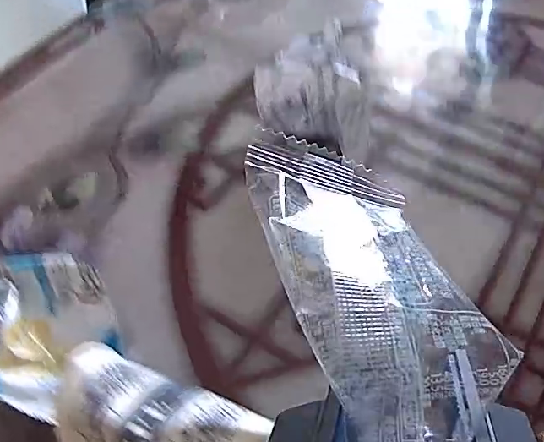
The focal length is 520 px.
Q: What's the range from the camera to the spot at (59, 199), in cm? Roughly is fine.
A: 29 centimeters
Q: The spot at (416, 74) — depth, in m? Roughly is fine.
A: 0.34 meters
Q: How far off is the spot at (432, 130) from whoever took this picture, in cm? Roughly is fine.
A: 30 centimeters
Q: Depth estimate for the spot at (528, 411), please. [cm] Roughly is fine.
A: 18 centimeters
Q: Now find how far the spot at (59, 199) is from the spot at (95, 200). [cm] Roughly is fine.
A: 3 centimeters
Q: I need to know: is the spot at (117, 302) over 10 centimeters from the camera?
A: yes
